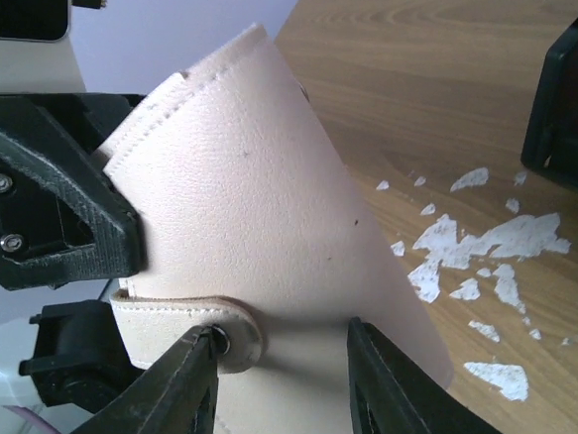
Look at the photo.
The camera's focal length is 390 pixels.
* **larger camera distance the spot at column 222, row 381 or the spot at column 28, row 304:** The spot at column 28, row 304.
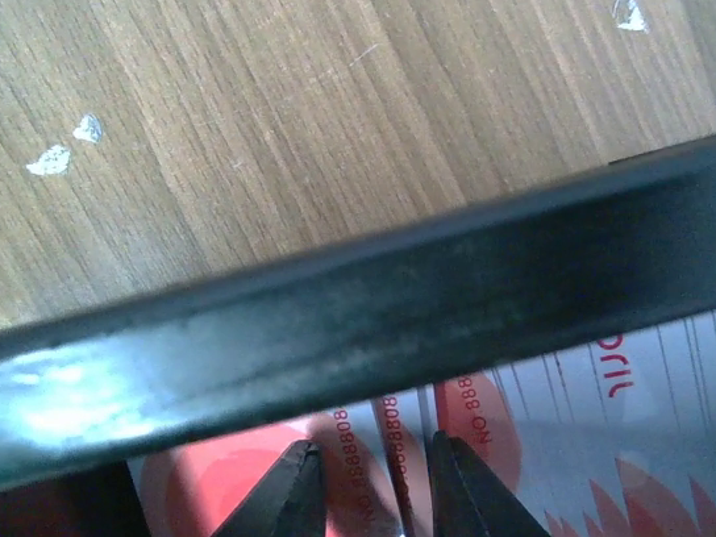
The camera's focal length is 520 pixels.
* **larger camera distance the spot at column 302, row 531 or the spot at column 649, row 32:** The spot at column 649, row 32.
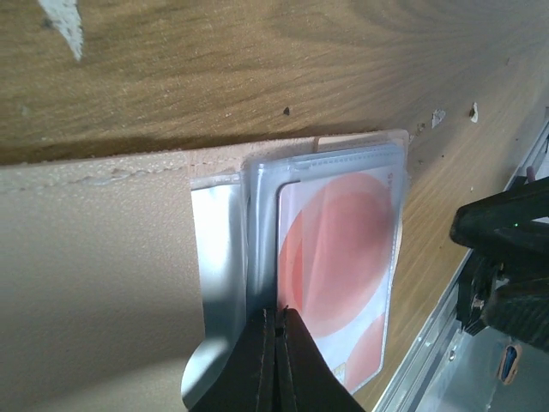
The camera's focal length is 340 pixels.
* **larger camera distance the spot at column 361, row 193 or the spot at column 440, row 109:** The spot at column 440, row 109.
